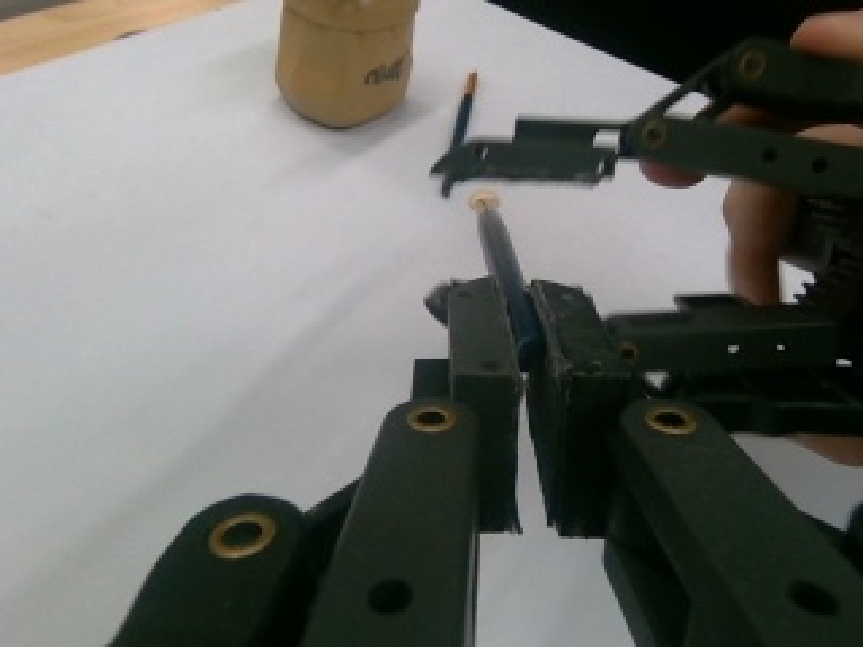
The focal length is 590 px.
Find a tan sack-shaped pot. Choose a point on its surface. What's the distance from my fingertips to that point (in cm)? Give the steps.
Where the fingertips would meet: at (508, 357), depth ≈ 11.2 cm
Tan sack-shaped pot: at (346, 36), depth ≈ 31.5 cm
Forward = object depth − fingertip depth = 31.5 − 11.2 = 20.3 cm
Right of the fingertips ≈ -6.8 cm
Down from the fingertips ≈ -16.1 cm
Total distance = √(forward² + right² + down²) = √(20.3² + (-6.8)² + (-16.1)²) = 26.8 cm
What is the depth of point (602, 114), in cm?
41.9
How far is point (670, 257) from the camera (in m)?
0.327
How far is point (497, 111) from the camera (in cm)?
39.8
